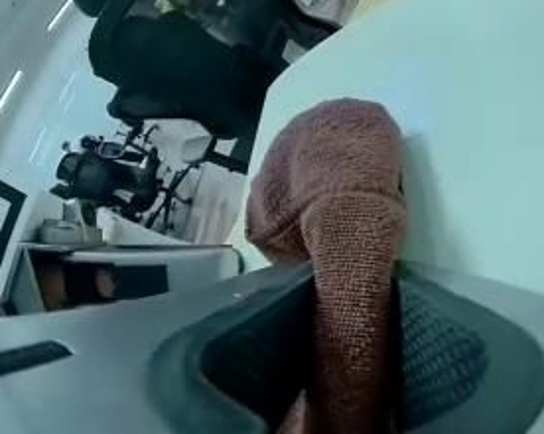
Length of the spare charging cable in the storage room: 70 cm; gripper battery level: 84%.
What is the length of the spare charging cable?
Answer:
The spare charging cable is 70 cm long.
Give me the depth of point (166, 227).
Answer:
3.11 m
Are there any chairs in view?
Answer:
Yes, dark office chairs.
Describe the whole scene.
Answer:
A brown, textured cloth is held between the dark jaws of a gripper, over a pale surface. Behind it, to the left, is a room with dark office chairs and a wooden-looking floor. The view is tilted and distorted, as if through a wide-angle lens.
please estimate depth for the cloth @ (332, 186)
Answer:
0.10 m
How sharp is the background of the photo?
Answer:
Somewhat soft and blurry.
